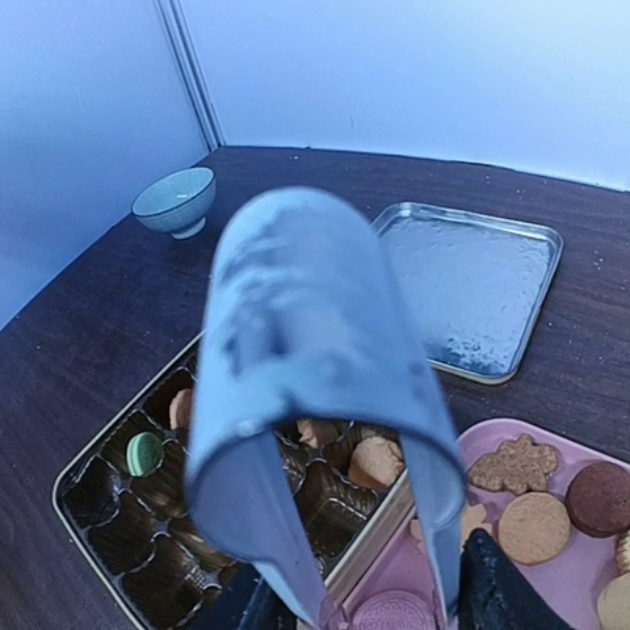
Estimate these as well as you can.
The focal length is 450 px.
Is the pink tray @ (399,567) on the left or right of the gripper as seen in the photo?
right
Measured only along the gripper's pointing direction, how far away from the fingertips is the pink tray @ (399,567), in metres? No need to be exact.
0.08 metres
